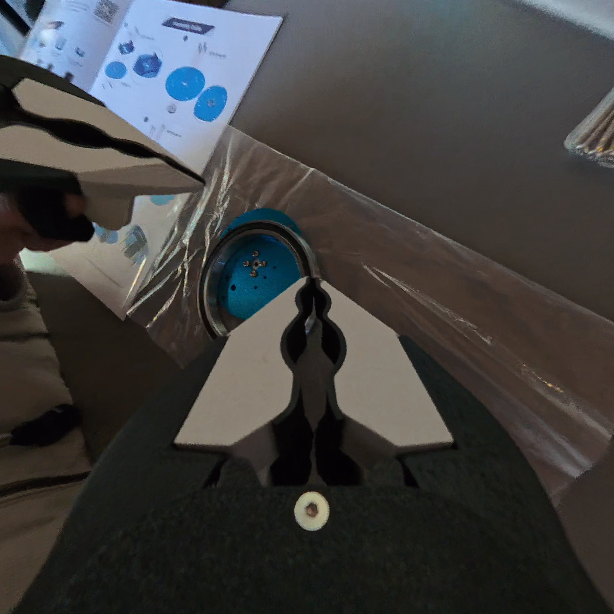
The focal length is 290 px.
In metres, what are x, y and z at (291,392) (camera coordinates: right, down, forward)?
(-0.004, 0.023, 0.076)

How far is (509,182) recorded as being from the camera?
0.157 m

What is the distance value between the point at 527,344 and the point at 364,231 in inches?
4.30

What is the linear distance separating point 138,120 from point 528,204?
1.120 ft

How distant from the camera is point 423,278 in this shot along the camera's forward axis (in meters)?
0.166

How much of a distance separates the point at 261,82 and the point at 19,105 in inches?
6.26

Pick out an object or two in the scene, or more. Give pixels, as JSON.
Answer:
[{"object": "ring", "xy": [211, 288]}]

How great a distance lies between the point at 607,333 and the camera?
129mm

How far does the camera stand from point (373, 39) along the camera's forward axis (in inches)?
8.14

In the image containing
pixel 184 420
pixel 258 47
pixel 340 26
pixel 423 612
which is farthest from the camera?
pixel 258 47

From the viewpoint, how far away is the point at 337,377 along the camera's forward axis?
3.15 inches

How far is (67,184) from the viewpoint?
0.522 feet

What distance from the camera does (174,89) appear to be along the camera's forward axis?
28.1cm

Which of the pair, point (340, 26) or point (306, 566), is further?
point (340, 26)

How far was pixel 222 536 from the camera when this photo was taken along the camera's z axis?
0.046 m

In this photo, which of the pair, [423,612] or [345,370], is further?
[345,370]

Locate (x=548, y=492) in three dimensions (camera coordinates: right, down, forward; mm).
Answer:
(111, 85, 127)

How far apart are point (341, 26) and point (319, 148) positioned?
0.099 metres
